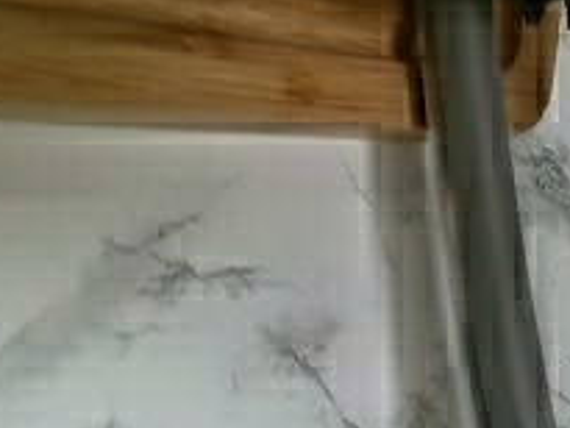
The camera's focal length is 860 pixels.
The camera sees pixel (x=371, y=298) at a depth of 20 centimetres.
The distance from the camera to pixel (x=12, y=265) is 16 centimetres.
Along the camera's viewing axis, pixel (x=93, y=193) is 16 centimetres out.
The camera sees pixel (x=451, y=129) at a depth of 18 centimetres.
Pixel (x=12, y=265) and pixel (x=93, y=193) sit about 2 centimetres from each other.
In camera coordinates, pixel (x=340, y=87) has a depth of 17 centimetres.
